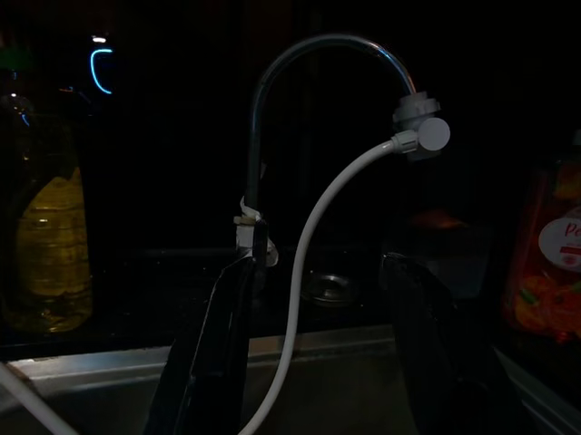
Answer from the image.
Tell me how far into the scene point 19,284 sits, measured from the camera.
It's about 35.3 centimetres away.
For this image, determine the depth of point 411,286.
Point 411,286 sits about 8.9 centimetres away.
How far are point 83,391 and the tap seen at 255,145 from each other?
Roughly 28.0 centimetres in a straight line.
Is point 13,42 farther from the camera than point 280,414, or is it the other way around?
Probably point 280,414.
Give an estimate of the distance between point 411,286 and point 19,284.
They're about 39.9 centimetres apart.
Does point 77,300 or point 13,86 sit farther from the camera?
Point 77,300 is more distant.
Let me know whether point 83,391 is farther from the camera than 14 centimetres. (yes/no)
Yes
What's the z-distance of the tap seen at 255,145 from the camera?
Depth: 36.8 centimetres.
